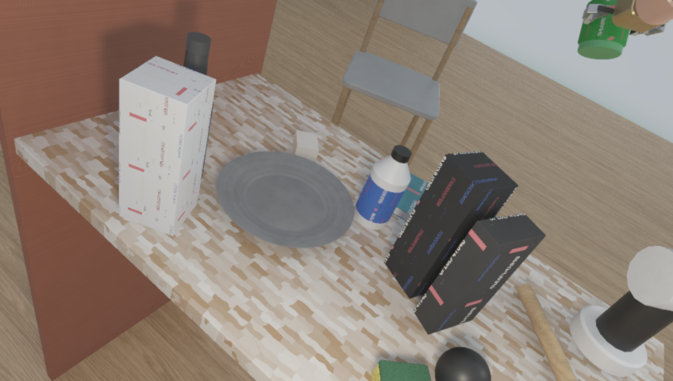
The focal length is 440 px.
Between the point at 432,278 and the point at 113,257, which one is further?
the point at 113,257

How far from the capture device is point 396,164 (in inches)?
26.77

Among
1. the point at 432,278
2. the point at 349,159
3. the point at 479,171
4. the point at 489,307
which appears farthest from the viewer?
the point at 349,159

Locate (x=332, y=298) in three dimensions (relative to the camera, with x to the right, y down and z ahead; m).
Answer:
(-0.006, 0.149, 0.609)

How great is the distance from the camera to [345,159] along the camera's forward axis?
87.6 centimetres

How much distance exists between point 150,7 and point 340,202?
440mm

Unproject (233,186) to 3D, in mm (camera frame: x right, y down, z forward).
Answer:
(-164, -6, 700)

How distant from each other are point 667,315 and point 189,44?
731mm

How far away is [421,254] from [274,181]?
11.13 inches

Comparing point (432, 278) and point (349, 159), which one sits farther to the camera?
point (349, 159)

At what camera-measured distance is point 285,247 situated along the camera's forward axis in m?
0.65

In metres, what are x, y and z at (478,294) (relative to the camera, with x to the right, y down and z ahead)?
(0.189, 0.139, 0.586)

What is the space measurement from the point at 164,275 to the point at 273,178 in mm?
261

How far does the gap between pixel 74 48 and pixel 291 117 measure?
411mm

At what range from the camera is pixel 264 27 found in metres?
0.96

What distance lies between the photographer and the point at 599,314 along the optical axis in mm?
703

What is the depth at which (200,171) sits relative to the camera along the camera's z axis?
0.62m

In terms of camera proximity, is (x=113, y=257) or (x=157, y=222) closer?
(x=157, y=222)

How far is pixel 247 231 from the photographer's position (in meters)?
0.63

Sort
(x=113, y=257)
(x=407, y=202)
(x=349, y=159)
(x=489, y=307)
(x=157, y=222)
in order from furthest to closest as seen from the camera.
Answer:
(x=113, y=257) → (x=349, y=159) → (x=407, y=202) → (x=489, y=307) → (x=157, y=222)

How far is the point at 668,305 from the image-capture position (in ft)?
1.89

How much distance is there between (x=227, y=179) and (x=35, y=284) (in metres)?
0.48

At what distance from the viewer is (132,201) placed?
1.903 feet
